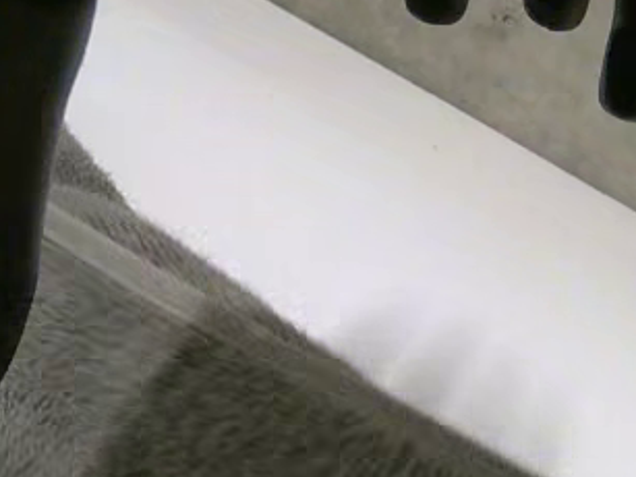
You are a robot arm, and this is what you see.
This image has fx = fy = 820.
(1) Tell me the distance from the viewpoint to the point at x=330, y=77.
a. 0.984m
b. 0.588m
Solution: b. 0.588m
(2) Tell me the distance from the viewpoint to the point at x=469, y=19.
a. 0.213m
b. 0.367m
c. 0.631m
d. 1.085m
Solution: c. 0.631m
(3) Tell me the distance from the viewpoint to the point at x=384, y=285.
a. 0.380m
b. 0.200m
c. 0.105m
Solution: a. 0.380m
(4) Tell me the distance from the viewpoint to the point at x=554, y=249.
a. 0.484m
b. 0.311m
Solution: a. 0.484m
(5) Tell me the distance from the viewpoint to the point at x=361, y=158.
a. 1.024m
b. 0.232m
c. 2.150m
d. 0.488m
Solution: d. 0.488m
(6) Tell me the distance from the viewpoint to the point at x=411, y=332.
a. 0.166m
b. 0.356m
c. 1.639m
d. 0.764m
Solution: b. 0.356m
